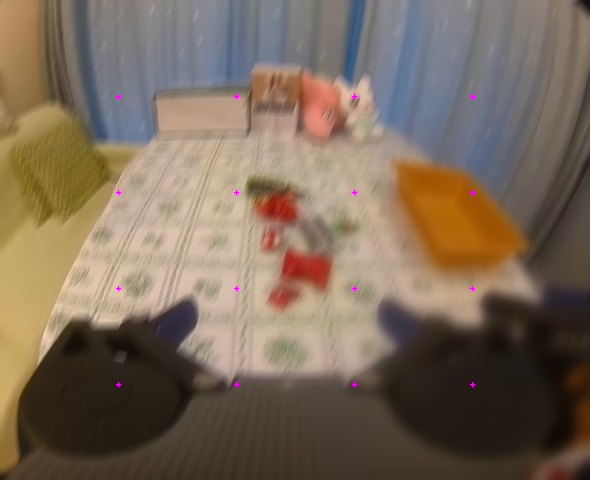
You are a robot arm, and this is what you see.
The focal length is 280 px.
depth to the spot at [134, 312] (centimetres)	30.1
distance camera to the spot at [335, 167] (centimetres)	61.6
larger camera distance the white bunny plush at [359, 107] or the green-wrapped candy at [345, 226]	white bunny plush
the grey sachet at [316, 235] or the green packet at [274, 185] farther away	green packet
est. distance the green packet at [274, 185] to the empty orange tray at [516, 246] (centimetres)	45.2
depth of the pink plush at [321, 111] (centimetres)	72.0
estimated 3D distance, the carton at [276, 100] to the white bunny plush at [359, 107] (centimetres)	23.4
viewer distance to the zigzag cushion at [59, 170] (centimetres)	86.5
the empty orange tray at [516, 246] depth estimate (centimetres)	34.9
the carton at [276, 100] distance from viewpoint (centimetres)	69.4
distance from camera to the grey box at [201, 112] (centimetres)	67.7
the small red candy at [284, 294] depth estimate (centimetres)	32.7
